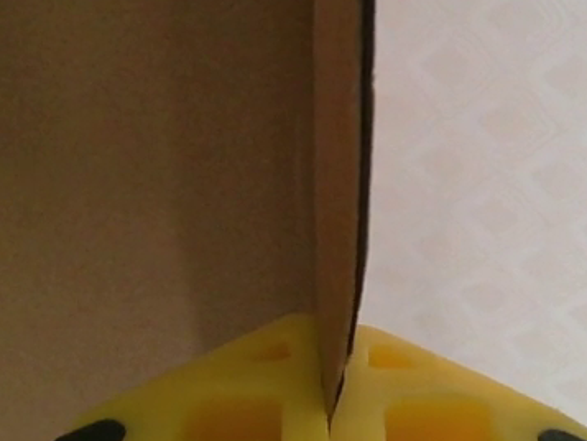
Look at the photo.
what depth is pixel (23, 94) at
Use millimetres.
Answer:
111
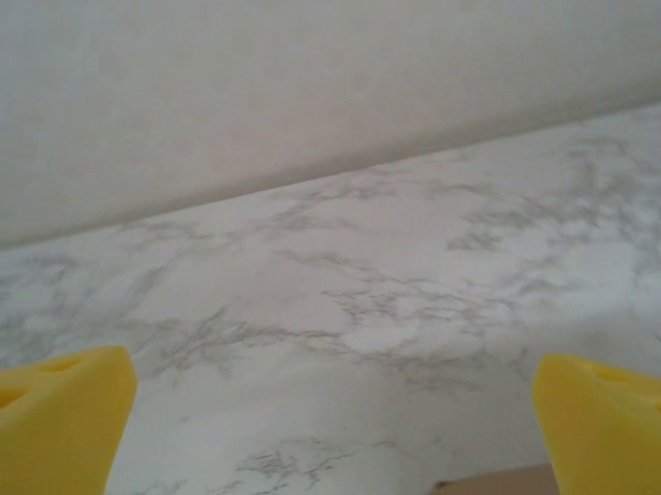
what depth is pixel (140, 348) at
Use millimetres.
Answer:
409
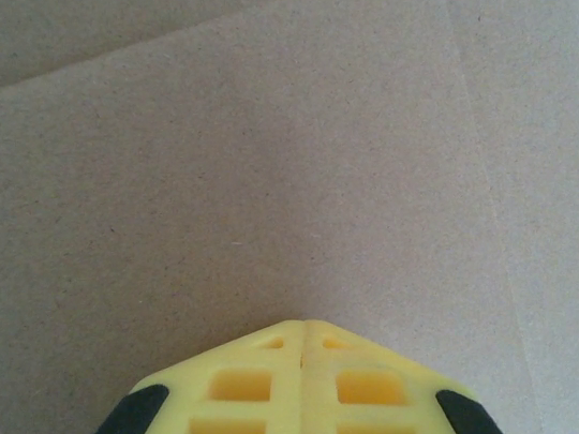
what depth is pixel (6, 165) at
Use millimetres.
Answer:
69
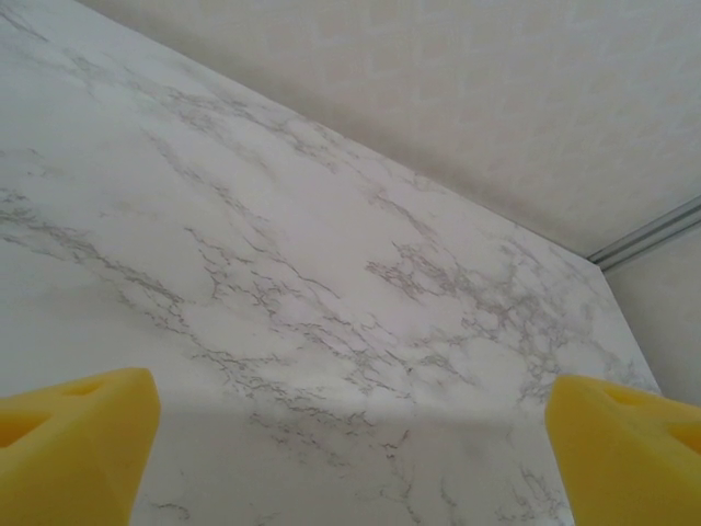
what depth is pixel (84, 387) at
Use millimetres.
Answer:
81
